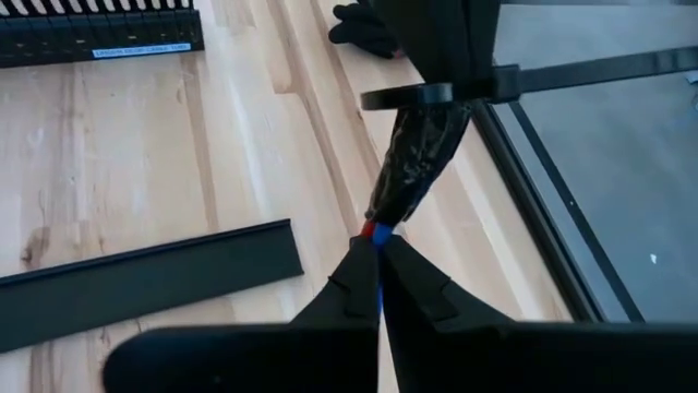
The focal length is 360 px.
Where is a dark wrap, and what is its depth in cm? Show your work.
Location: (417, 164)
Opposite edges: (386, 152), (441, 170)
Apparent size = sqrt((441 - 386)^2 + (170 - 152)^2) = 58 px
Real size ≈ 1.6 cm
Distance = focal length * real size / apparent size = 360 * 1.6 / 58 = 9.9 cm
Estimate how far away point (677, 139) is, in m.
1.822
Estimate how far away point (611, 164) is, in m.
1.629
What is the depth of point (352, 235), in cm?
32.9
